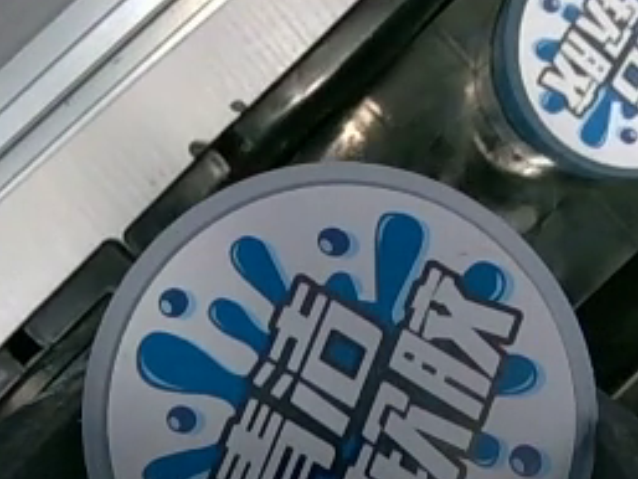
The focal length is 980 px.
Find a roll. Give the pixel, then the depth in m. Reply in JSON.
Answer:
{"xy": [343, 425], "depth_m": 0.117}

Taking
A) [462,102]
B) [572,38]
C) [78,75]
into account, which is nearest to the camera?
[572,38]

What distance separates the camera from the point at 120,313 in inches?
4.71

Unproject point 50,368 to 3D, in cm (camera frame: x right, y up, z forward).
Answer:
(-6.5, -3.2, 24.0)

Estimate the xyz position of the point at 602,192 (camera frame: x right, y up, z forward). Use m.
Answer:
(0.089, 0.015, 0.304)

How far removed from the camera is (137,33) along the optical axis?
337 millimetres

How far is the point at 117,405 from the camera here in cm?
11.7

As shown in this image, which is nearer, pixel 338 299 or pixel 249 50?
pixel 338 299

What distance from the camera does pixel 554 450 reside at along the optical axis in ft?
0.382

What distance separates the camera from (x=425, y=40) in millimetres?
303

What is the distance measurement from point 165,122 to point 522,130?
4.80 inches

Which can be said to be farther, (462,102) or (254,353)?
(462,102)

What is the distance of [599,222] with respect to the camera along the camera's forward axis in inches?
12.00

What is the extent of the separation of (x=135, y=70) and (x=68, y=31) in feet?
0.093

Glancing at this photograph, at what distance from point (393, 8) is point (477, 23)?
0.265ft

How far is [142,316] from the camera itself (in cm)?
11.9

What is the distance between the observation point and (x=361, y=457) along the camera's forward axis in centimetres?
11.6
